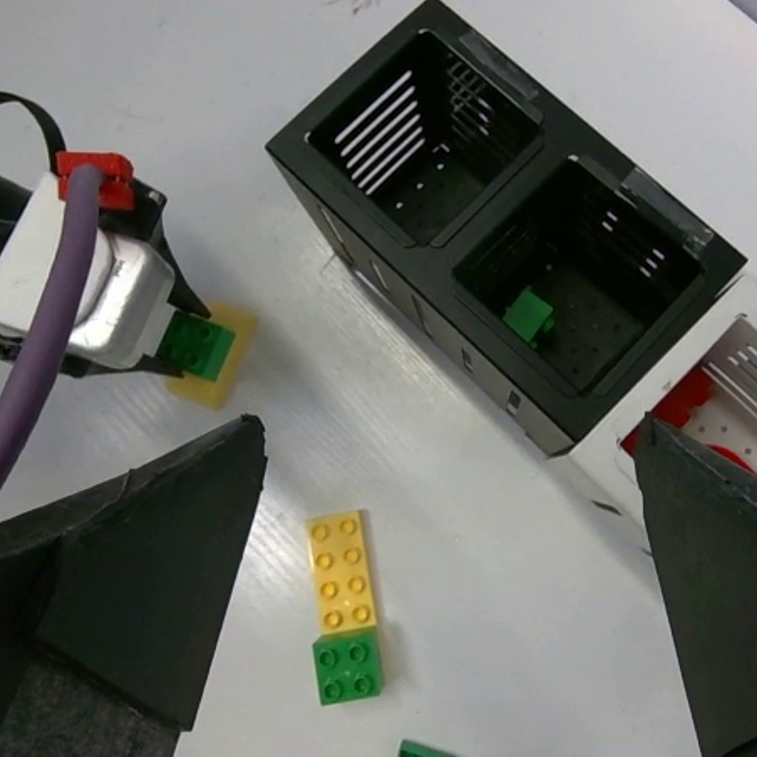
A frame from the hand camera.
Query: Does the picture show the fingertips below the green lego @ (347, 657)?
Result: no
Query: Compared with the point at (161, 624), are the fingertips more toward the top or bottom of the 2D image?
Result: top
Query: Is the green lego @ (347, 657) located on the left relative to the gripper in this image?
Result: yes
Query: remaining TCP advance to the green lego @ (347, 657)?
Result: 15 mm
